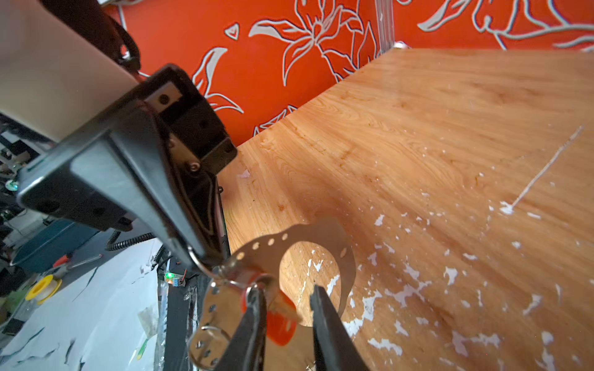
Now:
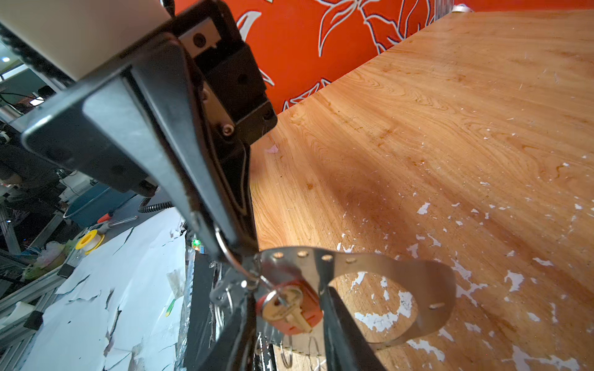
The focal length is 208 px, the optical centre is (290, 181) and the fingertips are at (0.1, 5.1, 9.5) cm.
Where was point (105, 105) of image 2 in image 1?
[90, 164]
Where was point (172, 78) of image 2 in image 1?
[145, 138]
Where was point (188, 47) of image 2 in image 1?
[155, 105]
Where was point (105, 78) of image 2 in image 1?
[87, 142]
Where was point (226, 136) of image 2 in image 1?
[193, 172]
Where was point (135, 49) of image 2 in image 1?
[110, 115]
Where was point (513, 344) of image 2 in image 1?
[452, 330]
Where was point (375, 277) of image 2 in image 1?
[342, 287]
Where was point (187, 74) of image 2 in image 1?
[156, 133]
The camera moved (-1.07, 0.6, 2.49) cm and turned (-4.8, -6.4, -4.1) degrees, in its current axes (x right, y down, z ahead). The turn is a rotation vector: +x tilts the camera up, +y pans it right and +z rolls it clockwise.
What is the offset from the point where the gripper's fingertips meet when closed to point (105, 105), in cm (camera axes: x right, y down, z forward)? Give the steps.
In image 1: (90, 164)
Lens distortion: small, but non-square pixels can throw off triangulation
Depth by eye: about 7.9 cm
Right of the camera: about -7.1 cm
Down from the camera: about -2.7 cm
From the fingertips = (right, down, depth) - fingertips = (-7.1, -2.7, 7.9) - (0.1, 5.1, 9.5) = (-7.2, -7.8, -1.6) cm
Between the fingers? no
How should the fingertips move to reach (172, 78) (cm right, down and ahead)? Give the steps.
In image 1: (145, 138)
Lens distortion: small, but non-square pixels can throw off triangulation
Depth by eye: about 7.9 cm
Right of the camera: about -4.5 cm
Down from the camera: about -3.6 cm
From the fingertips = (right, down, depth) - fingertips = (-4.5, -3.6, 7.9) - (0.1, 5.1, 9.5) = (-4.6, -8.7, -1.6) cm
Between the fingers? no
